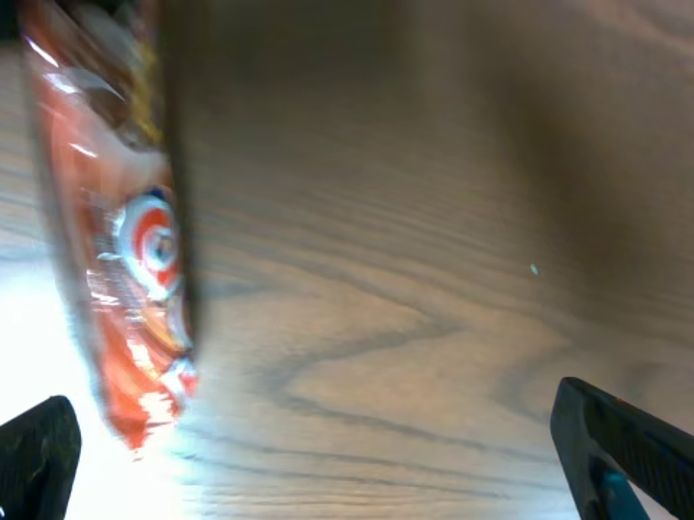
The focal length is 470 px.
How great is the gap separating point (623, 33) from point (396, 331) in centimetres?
21.9

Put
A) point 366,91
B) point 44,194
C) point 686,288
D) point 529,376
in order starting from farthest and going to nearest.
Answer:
point 686,288 > point 529,376 > point 366,91 > point 44,194

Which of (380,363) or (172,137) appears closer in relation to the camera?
(172,137)

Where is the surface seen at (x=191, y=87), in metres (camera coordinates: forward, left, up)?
(0.196, 0.067, 0.074)

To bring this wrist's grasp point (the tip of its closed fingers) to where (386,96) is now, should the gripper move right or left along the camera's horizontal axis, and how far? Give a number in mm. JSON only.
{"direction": "right", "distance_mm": 28}

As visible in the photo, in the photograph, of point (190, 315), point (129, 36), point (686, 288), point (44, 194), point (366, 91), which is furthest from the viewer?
point (686, 288)

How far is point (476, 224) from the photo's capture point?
0.259 m

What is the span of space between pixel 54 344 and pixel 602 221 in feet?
0.984

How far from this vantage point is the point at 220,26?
0.649 ft

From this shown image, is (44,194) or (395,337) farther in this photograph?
(395,337)

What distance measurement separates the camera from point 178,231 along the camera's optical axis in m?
0.200

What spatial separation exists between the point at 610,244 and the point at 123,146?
0.281 metres

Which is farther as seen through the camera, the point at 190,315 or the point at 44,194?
the point at 190,315

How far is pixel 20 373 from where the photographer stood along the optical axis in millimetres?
182

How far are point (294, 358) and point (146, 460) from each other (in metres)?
0.081

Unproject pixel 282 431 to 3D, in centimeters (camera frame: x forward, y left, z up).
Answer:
(22.8, 3.2, -8.4)

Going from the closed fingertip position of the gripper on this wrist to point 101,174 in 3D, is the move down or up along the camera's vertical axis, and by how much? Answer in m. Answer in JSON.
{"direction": "up", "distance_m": 0.059}

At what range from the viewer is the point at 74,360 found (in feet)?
0.620

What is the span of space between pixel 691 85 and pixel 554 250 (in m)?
0.143

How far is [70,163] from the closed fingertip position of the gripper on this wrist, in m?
0.095

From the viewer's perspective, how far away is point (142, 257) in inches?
5.56

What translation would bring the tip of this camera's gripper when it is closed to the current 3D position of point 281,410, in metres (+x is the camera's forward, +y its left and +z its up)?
(0.132, 0.024, -0.039)

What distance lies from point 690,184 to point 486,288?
16.5 centimetres

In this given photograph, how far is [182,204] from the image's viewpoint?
0.200 metres

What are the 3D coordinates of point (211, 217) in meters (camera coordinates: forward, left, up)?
(0.205, 0.060, 0.019)

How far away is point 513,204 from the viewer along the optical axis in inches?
10.51

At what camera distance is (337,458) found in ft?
0.792
